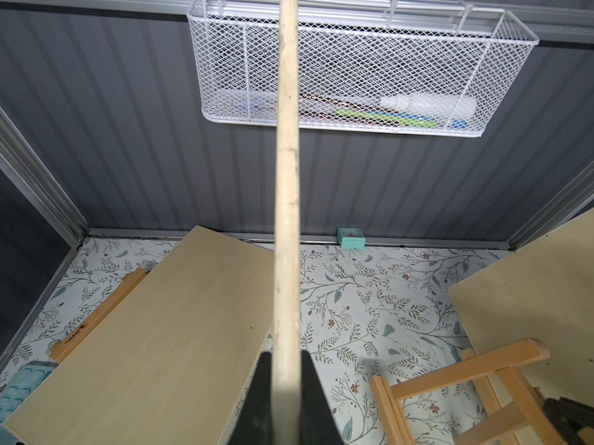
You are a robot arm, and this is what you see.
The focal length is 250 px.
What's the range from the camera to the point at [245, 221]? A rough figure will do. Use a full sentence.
The range from the camera to the point at [245, 221] is 25 inches.
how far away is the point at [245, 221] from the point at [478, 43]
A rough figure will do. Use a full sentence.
The distance of the point at [478, 43] from the point at [245, 221] is about 21 inches.
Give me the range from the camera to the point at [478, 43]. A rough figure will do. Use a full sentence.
By my estimate, the point at [478, 43] is 11 inches from the camera.
